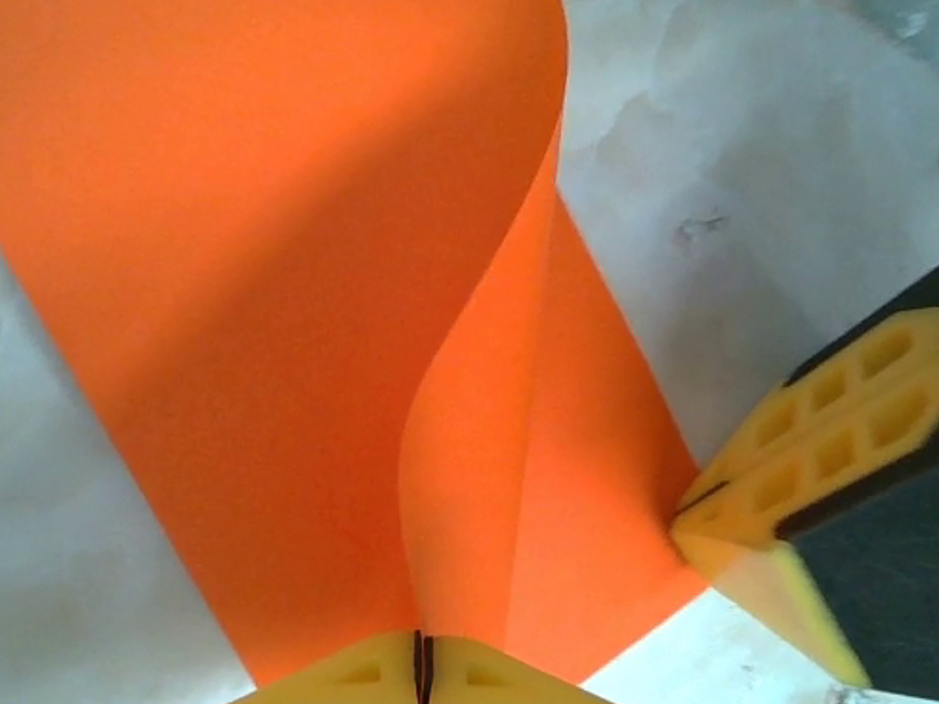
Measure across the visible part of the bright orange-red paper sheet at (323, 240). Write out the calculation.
Actual span ~ 10.6 cm
Opposite edges: (79, 380), (560, 106)
Span in pixels = sqrt((560 - 79)**2 + (380 - 106)**2) = 554 px
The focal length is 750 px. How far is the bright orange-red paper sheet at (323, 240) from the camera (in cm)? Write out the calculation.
Distance = focal length * actual span / span in pixels = 750 * 10.6 / 554 = 14.4 cm
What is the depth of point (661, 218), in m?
0.16
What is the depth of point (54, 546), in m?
0.12
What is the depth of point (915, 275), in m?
0.18
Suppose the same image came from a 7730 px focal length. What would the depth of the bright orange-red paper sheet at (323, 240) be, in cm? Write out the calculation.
Distance = focal length * actual span / span in pixels = 7730 * 10.6 / 554 = 147.9 cm
